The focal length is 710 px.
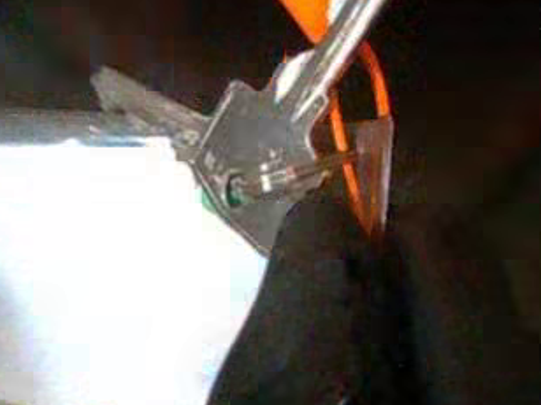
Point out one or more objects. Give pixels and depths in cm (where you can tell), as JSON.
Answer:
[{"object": "clear glossy plastic card sleeve", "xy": [88, 283]}, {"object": "keys", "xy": [278, 132], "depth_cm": 10.3}]

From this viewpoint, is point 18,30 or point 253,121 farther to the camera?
point 18,30

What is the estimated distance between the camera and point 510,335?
66 millimetres

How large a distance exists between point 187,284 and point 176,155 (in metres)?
0.023

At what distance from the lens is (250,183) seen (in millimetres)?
103

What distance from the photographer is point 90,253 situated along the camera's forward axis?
0.131 metres

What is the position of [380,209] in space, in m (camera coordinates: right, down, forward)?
(0.014, 0.001, 0.092)

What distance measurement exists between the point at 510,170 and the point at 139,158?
3.71 inches

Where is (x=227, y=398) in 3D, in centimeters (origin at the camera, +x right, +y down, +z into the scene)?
(-0.4, 1.8, 6.6)

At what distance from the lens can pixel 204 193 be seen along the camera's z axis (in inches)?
4.25

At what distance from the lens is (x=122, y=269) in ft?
0.420

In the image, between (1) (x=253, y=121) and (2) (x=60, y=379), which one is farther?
(2) (x=60, y=379)

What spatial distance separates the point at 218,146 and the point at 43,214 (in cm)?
4.8

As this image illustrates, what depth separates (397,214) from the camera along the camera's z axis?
8.8 centimetres

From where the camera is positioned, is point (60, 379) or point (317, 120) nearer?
point (317, 120)

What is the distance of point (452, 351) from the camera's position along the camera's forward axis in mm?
64

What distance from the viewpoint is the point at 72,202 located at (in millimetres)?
134
